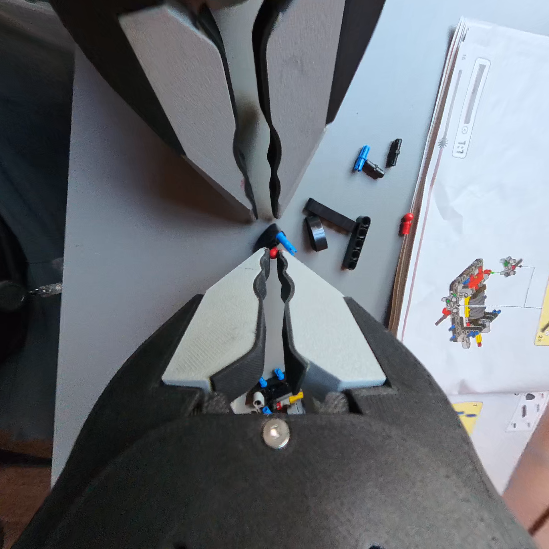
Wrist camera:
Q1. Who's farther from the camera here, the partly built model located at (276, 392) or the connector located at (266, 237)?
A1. The partly built model.

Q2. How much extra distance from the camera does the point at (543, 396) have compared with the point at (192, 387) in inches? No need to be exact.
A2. Just about 7 inches.

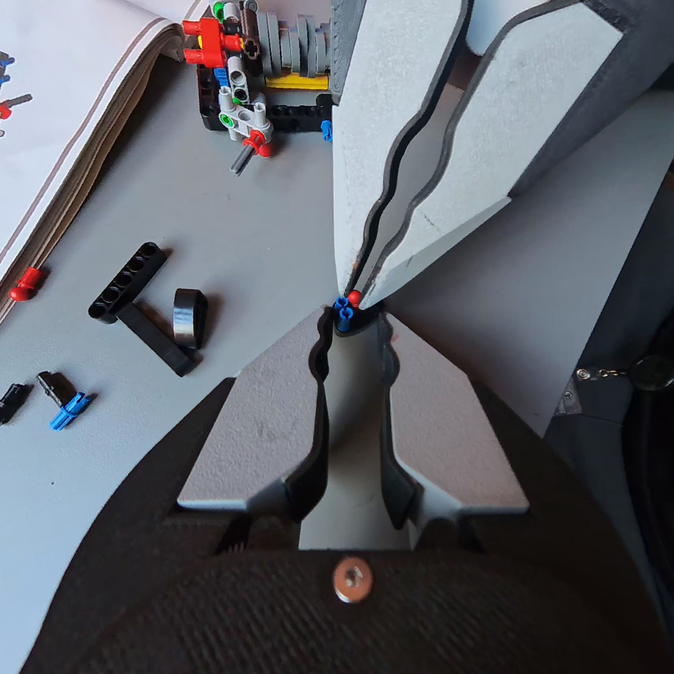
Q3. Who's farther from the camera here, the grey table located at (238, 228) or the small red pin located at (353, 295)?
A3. The grey table.

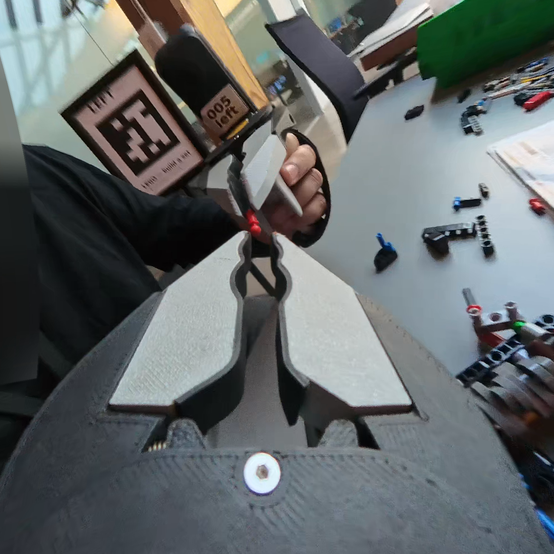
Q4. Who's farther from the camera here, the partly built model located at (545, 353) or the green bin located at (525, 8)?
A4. The green bin.

